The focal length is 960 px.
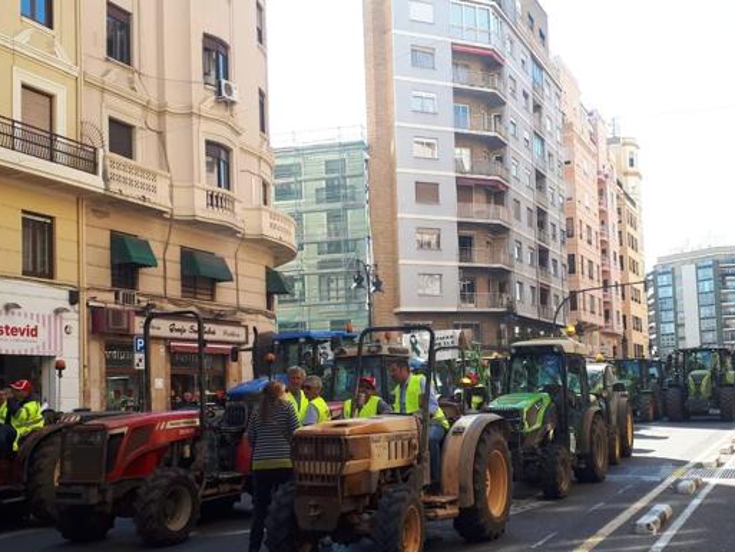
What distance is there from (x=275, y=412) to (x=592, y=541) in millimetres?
3450

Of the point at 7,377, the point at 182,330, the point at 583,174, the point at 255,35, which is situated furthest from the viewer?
the point at 583,174

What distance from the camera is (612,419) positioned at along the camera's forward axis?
17727 mm

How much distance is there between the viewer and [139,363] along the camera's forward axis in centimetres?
1611

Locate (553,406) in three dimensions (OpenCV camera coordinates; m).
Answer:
(2.79, 1.95, 14.47)

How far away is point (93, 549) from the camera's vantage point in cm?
1024

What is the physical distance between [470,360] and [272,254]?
31.2ft

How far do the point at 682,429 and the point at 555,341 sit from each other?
1402 centimetres

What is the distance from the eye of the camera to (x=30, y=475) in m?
11.7

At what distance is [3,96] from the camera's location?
2107cm

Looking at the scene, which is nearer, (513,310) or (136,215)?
(136,215)

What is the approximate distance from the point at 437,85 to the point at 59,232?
3566 cm

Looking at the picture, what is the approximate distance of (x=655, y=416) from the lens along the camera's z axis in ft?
111

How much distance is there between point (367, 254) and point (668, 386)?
23.8 metres

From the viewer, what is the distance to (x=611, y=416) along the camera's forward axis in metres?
17.7

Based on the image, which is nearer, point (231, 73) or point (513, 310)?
point (231, 73)

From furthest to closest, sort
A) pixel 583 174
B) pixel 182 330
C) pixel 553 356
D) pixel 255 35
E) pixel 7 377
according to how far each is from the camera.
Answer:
pixel 583 174, pixel 255 35, pixel 182 330, pixel 7 377, pixel 553 356

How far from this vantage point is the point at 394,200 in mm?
52977

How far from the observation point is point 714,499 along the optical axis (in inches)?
487

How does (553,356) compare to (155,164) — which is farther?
(155,164)

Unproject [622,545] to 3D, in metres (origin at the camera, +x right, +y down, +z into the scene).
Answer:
(2.48, 2.62, 9.39)

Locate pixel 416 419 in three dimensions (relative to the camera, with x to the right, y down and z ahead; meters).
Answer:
(0.46, 1.36, 9.16)

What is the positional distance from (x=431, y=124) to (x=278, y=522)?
156 ft
